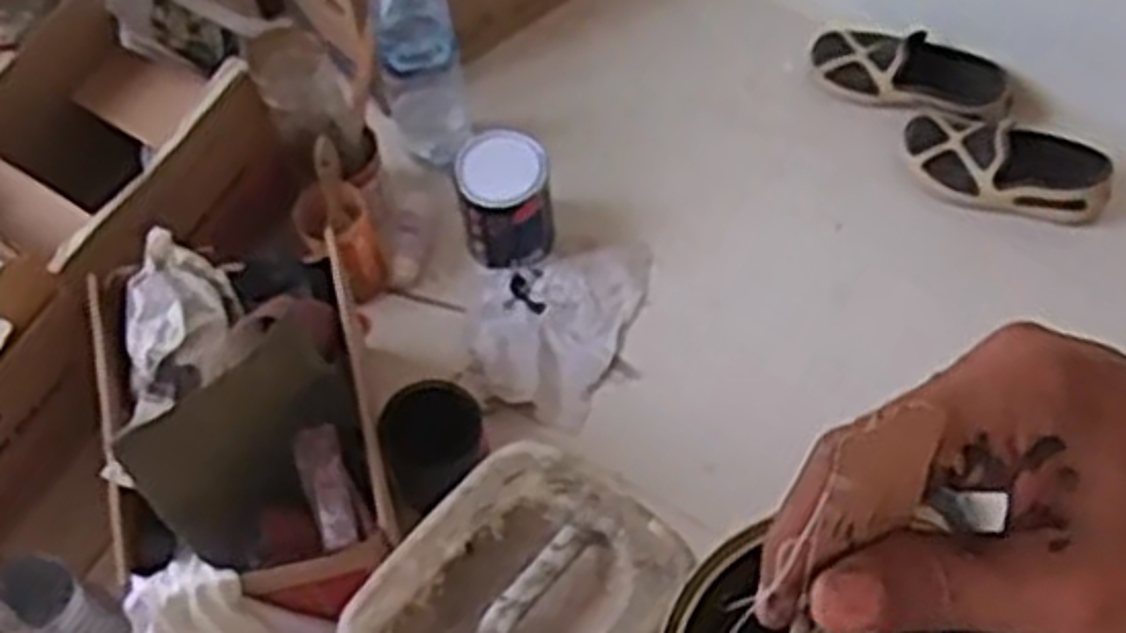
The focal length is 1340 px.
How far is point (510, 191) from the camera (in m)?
1.484
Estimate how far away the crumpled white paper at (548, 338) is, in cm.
156.5
